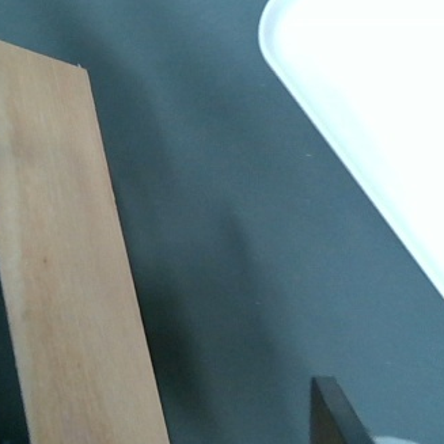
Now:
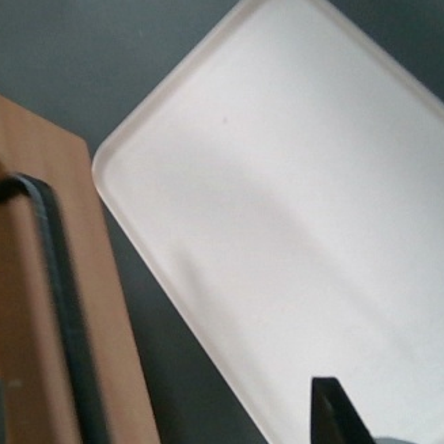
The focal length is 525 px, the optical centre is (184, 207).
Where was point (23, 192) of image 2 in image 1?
moved
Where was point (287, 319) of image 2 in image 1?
out of view
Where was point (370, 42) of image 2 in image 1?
out of view
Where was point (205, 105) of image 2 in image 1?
out of view
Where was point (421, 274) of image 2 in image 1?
out of view
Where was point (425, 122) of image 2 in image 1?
out of view
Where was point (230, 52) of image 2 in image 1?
out of view
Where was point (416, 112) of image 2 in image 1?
out of view
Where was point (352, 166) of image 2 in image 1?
out of view
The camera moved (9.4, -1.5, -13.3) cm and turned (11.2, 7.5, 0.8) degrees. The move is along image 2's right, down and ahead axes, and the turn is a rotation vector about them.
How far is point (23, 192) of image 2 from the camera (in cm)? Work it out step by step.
Same point in image 1: it moved, so can't triangulate
Estimated depth ≈ 25.6 cm
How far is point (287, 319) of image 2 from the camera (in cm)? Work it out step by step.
Same point in image 1: out of view, so can't triangulate
Estimated depth ≈ 42.4 cm
